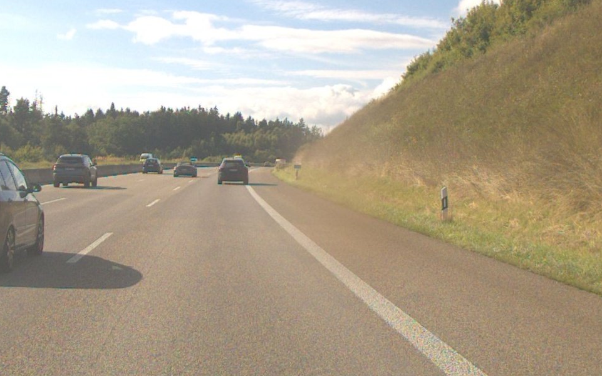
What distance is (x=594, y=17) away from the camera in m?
49.7

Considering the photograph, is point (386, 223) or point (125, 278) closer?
point (125, 278)

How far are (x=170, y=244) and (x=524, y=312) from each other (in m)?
9.06

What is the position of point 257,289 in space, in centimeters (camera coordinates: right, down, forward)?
(-53, 117, 1224)

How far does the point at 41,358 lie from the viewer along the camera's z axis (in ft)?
25.4

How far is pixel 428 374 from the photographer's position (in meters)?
7.51

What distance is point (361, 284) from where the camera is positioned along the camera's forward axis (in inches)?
506

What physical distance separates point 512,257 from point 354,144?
190 ft

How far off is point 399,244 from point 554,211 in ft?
22.4

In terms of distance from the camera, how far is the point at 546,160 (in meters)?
26.6

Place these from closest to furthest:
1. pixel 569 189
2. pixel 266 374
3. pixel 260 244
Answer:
pixel 266 374 < pixel 260 244 < pixel 569 189

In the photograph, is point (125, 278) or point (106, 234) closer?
point (125, 278)

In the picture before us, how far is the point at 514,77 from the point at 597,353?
45.4 metres

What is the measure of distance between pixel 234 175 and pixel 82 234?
1659 inches

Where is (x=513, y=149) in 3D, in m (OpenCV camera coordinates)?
(6.23, -1.07, 30.23)

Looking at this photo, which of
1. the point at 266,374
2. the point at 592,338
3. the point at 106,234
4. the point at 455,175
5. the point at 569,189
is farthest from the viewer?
the point at 455,175

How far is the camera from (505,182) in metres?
29.5

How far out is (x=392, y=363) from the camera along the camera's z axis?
7.93m

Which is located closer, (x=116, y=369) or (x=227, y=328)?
(x=116, y=369)

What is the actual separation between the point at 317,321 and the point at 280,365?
7.31ft

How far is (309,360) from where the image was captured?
7962 millimetres

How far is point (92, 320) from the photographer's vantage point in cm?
967

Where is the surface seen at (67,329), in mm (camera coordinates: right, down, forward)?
(-2129, 1233, 9144)
